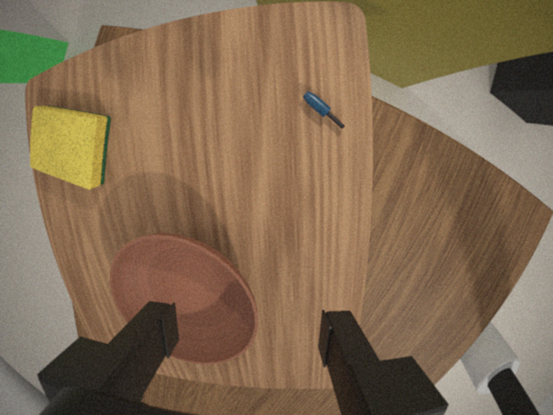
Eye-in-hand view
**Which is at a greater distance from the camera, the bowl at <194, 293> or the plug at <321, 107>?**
the bowl

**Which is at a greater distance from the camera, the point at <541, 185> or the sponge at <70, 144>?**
the point at <541, 185>

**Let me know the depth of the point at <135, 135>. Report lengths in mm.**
233 millimetres

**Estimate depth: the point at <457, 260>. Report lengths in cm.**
24.6 centimetres

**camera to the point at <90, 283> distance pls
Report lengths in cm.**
29.8 centimetres

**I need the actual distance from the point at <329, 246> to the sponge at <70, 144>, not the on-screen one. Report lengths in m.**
0.279 metres

